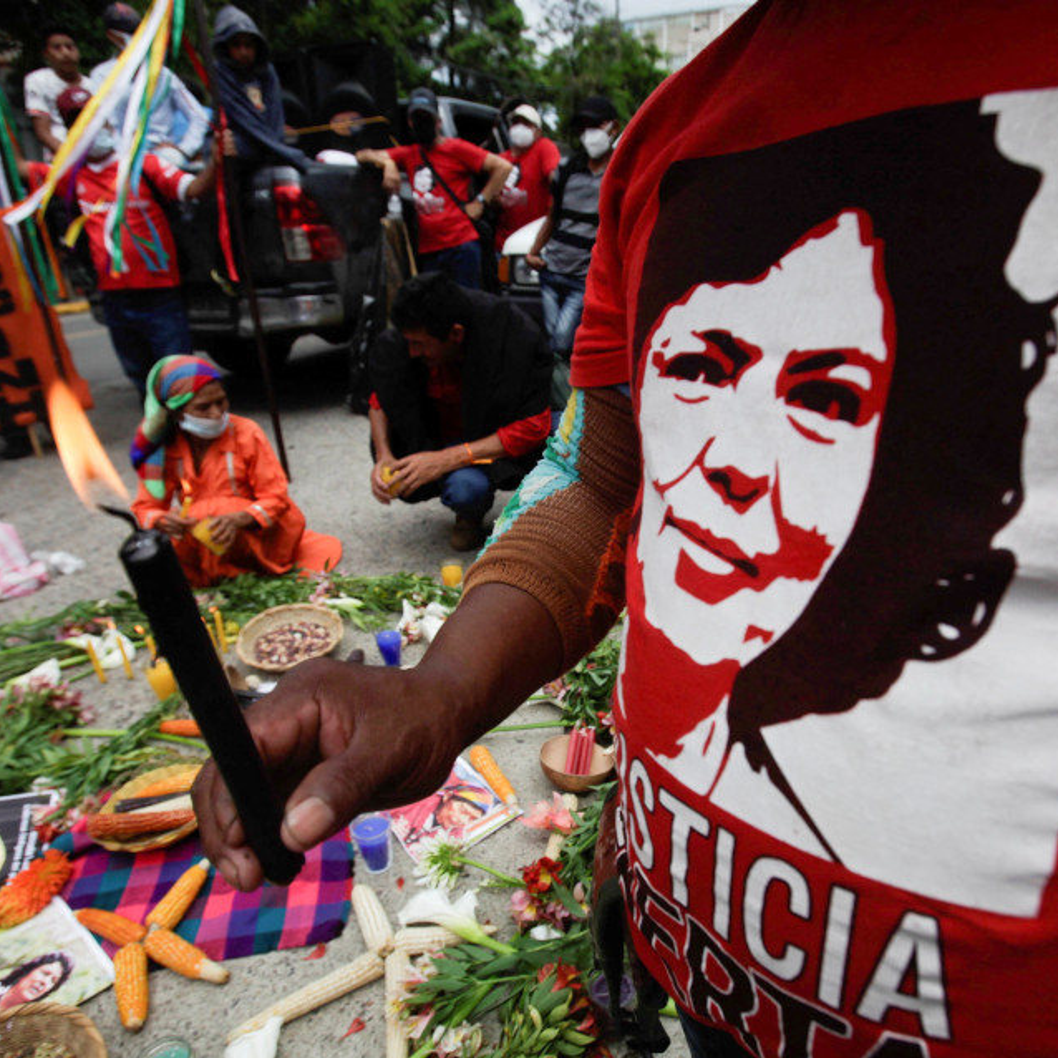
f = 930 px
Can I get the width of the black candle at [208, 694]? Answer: 2.4 cm
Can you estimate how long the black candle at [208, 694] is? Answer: 22.0 cm
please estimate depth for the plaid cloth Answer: 151.1 cm
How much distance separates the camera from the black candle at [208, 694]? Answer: 53.7 cm
